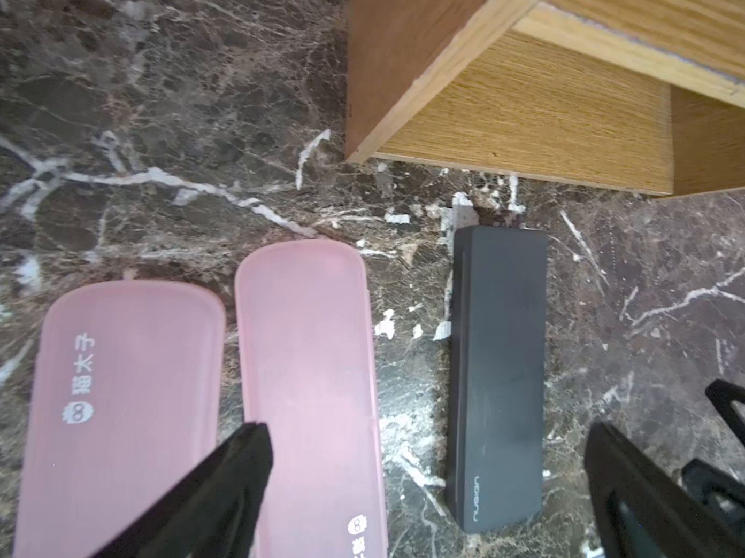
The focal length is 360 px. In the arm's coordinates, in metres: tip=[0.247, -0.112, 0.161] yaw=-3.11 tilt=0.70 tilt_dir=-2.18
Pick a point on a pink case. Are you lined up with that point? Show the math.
Pink case: at (122, 428)
Where the gripper would land if lowered straight down: (327, 346)
Gap right in the picture ≈ -0.095 m
Gap up in the picture ≈ -0.028 m
Picture right, in the arm's axes = (cos(yaw), sin(yaw)) = (cos(-3.11), sin(-3.11)) = (-1.000, -0.032)
Picture up, in the arm's axes = (-sin(yaw), cos(yaw)) = (0.032, -1.000)
Move = gap right × picture right + gap up × picture up = -0.095 × (-1.000, -0.032) + (-0.028) × (0.032, -1.000) = (0.094, 0.031) m
Goal = tip + move = (0.247, -0.112) + (0.094, 0.031) = (0.341, -0.081) m
Length of the move = √(0.094² + 0.031²) = 0.099 m
Lined up (within 0.02 m)? 0.099 ≥ 0.02, so no
